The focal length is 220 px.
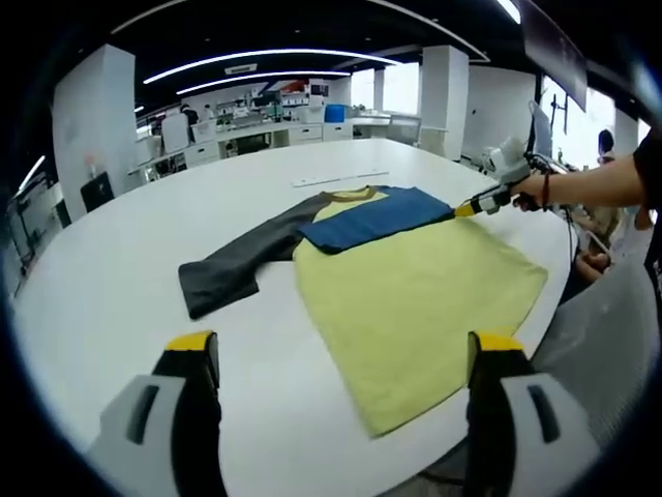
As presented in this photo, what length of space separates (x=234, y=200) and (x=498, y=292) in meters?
0.57

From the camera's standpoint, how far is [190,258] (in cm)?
30.7

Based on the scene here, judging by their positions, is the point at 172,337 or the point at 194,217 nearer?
the point at 172,337

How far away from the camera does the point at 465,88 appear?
3130 millimetres

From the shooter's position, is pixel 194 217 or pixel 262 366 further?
pixel 194 217

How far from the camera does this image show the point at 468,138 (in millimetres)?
4152

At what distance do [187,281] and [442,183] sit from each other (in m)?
0.67

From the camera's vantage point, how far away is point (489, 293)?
243 mm

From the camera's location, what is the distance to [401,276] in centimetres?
27.9

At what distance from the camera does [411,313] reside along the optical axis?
0.23 m

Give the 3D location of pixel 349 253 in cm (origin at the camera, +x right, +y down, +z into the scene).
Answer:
(1.3, 1.3, 32.1)

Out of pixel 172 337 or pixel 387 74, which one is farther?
pixel 387 74

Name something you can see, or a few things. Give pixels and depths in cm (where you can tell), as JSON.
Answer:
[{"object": "shirt", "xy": [409, 285], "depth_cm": 26.6}, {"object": "white table", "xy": [114, 311]}]

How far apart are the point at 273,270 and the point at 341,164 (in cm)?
53.6

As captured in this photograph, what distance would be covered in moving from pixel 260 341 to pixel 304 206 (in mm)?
295

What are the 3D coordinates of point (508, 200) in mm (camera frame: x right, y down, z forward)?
(307, -79, 306)

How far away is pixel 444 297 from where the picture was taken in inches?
9.65

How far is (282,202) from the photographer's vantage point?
469 mm
